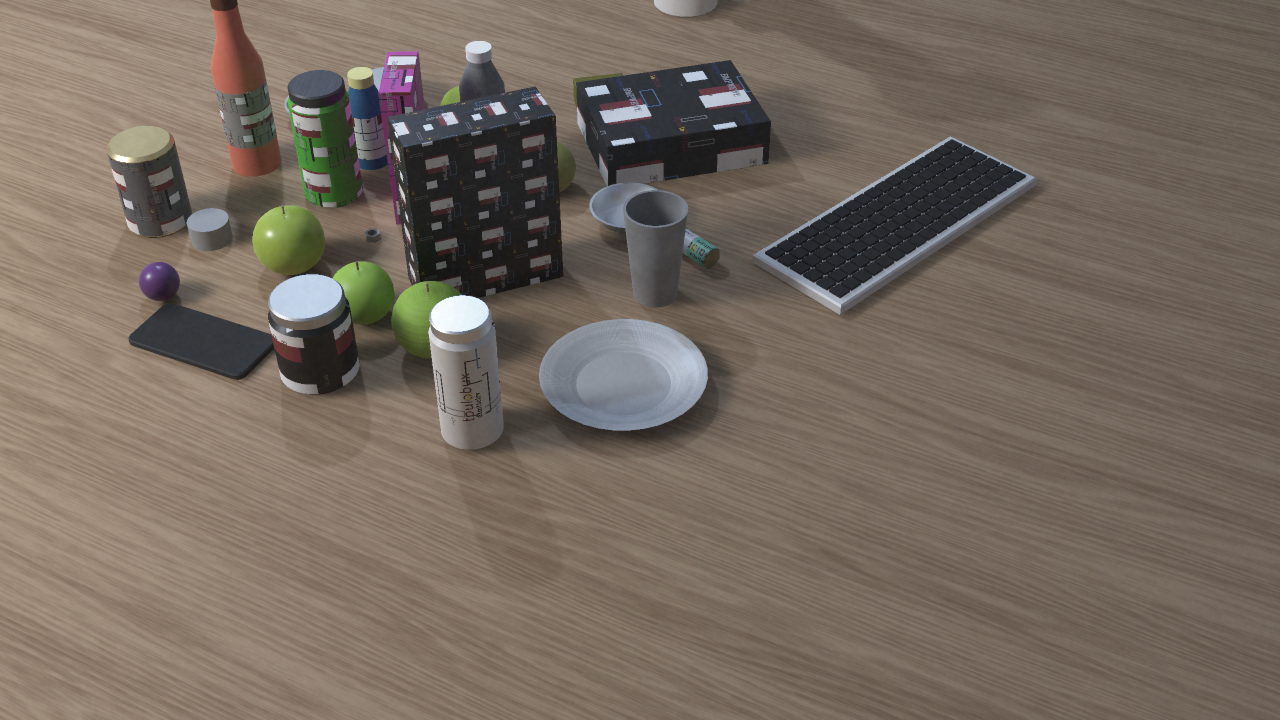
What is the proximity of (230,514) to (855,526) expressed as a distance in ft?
1.91

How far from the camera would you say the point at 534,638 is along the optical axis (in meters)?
1.27

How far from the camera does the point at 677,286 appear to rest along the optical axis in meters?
1.61

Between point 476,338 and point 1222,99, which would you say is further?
point 1222,99

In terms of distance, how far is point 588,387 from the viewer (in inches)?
59.23

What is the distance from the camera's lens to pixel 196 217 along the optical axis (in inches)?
66.67

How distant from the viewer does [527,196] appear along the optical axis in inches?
61.52

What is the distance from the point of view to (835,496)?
4.569 ft

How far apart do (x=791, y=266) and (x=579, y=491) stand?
39.8 centimetres

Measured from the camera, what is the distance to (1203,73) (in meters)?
1.98

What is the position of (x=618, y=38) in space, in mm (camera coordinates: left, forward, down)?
(30, 2063, -449)

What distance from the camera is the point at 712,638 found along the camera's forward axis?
4.153 feet

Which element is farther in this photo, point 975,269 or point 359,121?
point 359,121

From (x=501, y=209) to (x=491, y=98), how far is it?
0.380ft

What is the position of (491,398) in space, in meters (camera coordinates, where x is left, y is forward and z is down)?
(0.141, 1.406, 0.037)

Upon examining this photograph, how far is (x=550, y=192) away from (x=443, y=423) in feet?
0.97

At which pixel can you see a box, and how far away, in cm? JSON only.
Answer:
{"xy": [672, 123], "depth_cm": 177.7}

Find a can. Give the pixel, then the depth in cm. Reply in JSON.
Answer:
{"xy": [149, 181], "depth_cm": 165.7}

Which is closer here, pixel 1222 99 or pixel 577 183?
pixel 577 183
